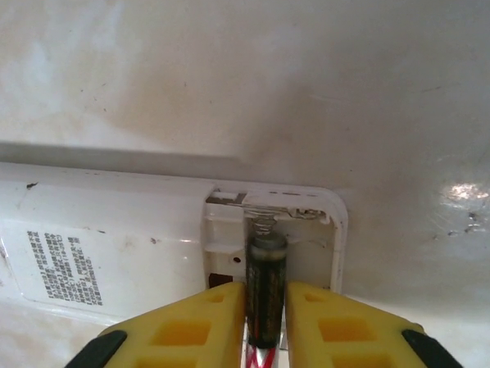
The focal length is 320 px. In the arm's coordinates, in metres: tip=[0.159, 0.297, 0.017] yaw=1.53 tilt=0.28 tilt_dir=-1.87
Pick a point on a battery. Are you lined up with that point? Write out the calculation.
Battery: pixel (266, 278)
Where the gripper would land: (264, 296)
Gap right in the image ≈ 0.003 m
Gap up in the image ≈ 0.011 m
Image right, in the arm's axes = (cos(yaw), sin(yaw)) = (cos(1.53), sin(1.53)) = (0.041, 0.999)
Image up, in the arm's axes = (-sin(yaw), cos(yaw)) = (-0.999, 0.041)
Move = gap right × image right + gap up × image up = 0.003 × (0.041, 0.999) + 0.011 × (-0.999, 0.041) = (-0.011, 0.003) m
New position = tip + move = (0.159, 0.297) + (-0.011, 0.003) = (0.148, 0.300) m
Length of the move = √((-0.011)² + 0.003²) = 0.011 m
Lined up (within 0.02 m)? 0.011 < 0.02, so yes
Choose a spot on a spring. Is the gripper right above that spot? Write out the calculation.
Spring: pixel (262, 216)
Where the gripper would land: (264, 296)
Gap right in the image ≈ 0.000 m
Gap up in the image ≈ 0.026 m
Image right, in the arm's axes = (cos(yaw), sin(yaw)) = (cos(1.53), sin(1.53)) = (0.041, 0.999)
Image up, in the arm's axes = (-sin(yaw), cos(yaw)) = (-0.999, 0.041)
Move = gap right × image right + gap up × image up = 0.000 × (0.041, 0.999) + 0.026 × (-0.999, 0.041) = (-0.026, 0.001) m
New position = tip + move = (0.159, 0.297) + (-0.026, 0.001) = (0.133, 0.298) m
Length of the move = √((-0.026)² + 0.001²) = 0.026 m
Lined up (within 0.02 m)? 0.026 ≥ 0.02, so no
